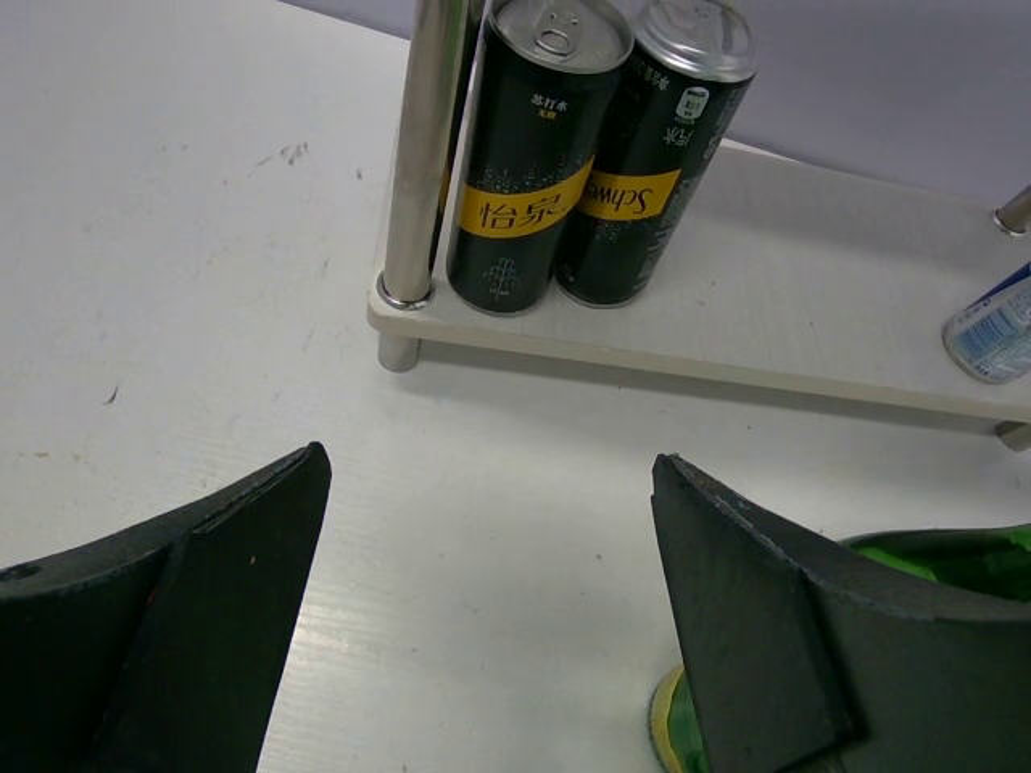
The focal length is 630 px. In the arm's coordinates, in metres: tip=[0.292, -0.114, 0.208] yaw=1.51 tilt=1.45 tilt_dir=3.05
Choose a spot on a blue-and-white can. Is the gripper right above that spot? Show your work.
Blue-and-white can: at (986, 337)
Spot straight below the gripper: (399, 629)
Gap right in the picture ~ 0.323 m
Gap up in the picture ~ 0.167 m
Picture right, in the arm's axes = (cos(yaw), sin(yaw)) = (cos(1.51), sin(1.51)) = (0.061, 0.998)
Picture up, in the arm's axes = (-sin(yaw), cos(yaw)) = (-0.998, 0.061)
Move = gap right * picture right + gap up * picture up = 0.323 * (0.061, 0.998) + 0.167 * (-0.998, 0.061) = (-0.147, 0.333) m
Target = tip + move = (0.292, -0.114) + (-0.147, 0.333) = (0.145, 0.219) m
Distance to move = sqrt((-0.147)**2 + 0.333**2) = 0.364 m
Lined up (within 0.02 m)? 0.364 >= 0.02, so no
